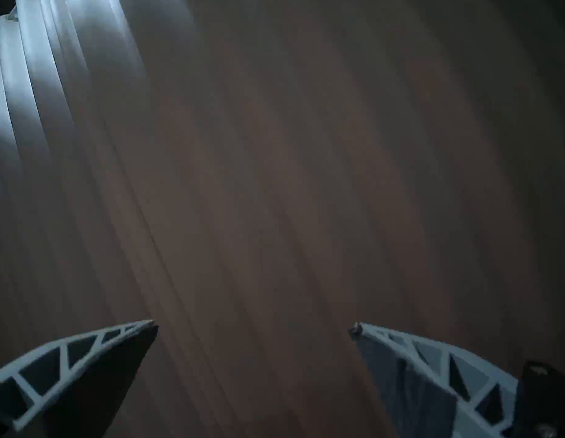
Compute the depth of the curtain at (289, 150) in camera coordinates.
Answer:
About 830 mm
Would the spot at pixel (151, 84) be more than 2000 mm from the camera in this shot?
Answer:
No
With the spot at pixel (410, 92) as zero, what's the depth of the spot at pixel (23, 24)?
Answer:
About 431 mm
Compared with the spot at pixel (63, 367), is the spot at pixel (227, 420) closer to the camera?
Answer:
No
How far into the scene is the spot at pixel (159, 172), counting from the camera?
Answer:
About 964 mm
